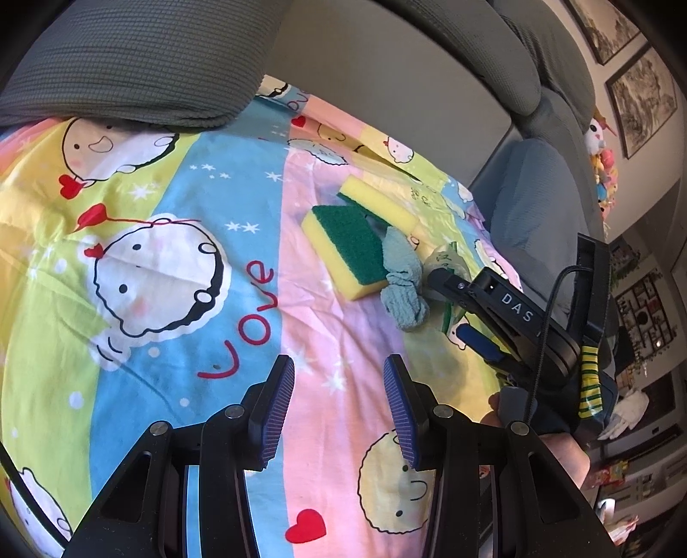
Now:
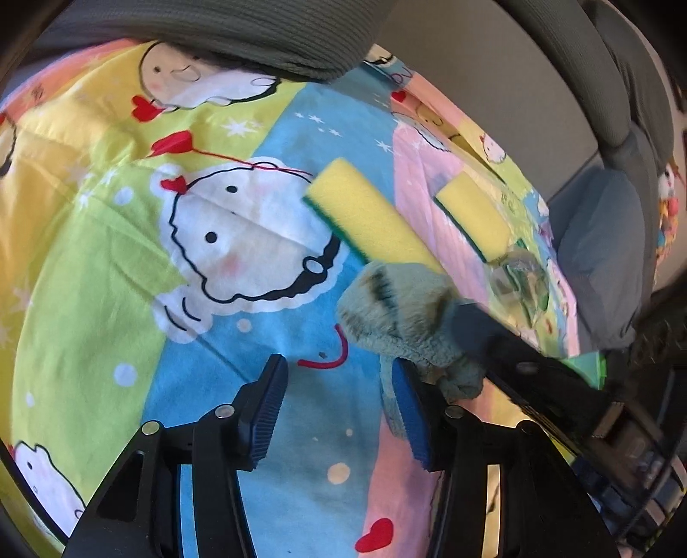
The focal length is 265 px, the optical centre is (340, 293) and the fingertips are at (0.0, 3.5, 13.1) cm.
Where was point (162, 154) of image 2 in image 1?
[84, 227]
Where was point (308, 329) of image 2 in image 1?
[203, 347]
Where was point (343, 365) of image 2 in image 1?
[236, 373]
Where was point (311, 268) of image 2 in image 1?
[201, 299]
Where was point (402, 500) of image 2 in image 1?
[325, 491]
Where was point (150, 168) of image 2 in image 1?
[76, 241]
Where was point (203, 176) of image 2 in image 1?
[115, 240]
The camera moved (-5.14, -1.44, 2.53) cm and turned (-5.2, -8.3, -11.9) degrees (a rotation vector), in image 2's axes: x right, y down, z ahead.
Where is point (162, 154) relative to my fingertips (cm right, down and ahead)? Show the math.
Same point in image 1: (84, 227)
Lens distortion: too large to triangulate
Depth: about 11.9 cm
Right of the camera: about -10.9 cm
Down from the camera: about -8.5 cm
From the fingertips = (right, down, depth) - fingertips = (-10.9, -8.5, 11.9) - (0.0, 3.5, 13.1) = (-10.9, -12.0, -1.2) cm
Between the fingers? no
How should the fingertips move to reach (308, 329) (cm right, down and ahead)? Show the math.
Same point in image 1: (203, 347)
Lens distortion: too large to triangulate
Depth: about 13.6 cm
Right of the camera = (x - centre x) * depth / focal length = (308 - 340) * 13.6 / 265 = -1.6 cm
Down from the camera = (y - centre y) * depth / focal length = (329 - 293) * 13.6 / 265 = 1.8 cm
From the fingertips = (right, down, depth) - fingertips = (-1.6, 1.8, 13.6) - (0.0, 3.5, 13.1) = (-1.6, -1.7, 0.5) cm
Between the fingers? maybe
